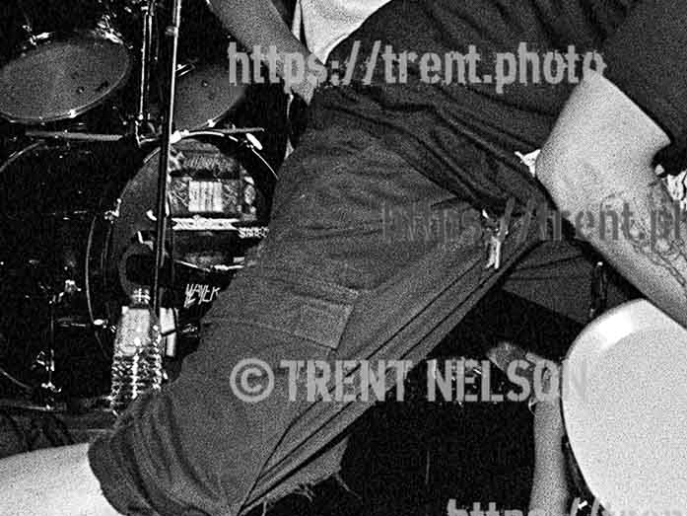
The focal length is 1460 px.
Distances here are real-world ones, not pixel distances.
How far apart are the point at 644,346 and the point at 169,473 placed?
0.88m

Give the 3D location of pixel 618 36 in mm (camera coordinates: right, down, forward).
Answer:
(366, -294, 1922)

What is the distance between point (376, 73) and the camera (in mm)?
2178

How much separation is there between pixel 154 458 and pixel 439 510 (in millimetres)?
3547

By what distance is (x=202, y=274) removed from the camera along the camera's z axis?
528 cm

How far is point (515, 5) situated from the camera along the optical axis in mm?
2170

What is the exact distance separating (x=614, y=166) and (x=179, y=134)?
3.30 meters

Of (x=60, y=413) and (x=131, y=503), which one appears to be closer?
(x=131, y=503)

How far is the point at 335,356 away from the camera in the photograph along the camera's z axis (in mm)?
1998

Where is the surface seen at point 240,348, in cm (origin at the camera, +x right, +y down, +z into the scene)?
(-14, 12, 199)

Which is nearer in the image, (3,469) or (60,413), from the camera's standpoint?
(3,469)

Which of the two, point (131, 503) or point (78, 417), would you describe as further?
point (78, 417)

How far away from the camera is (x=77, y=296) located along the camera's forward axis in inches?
213

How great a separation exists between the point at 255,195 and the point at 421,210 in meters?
3.19

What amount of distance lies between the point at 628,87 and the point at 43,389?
11.9 ft

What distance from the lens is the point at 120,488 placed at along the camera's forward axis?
2.03m

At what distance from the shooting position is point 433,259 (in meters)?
2.12

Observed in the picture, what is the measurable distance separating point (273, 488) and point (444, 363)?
8.69ft

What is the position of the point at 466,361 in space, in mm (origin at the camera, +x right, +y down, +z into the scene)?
(319, 267, 3761)

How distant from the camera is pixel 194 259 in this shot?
17.3 ft

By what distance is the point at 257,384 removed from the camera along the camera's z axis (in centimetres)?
198
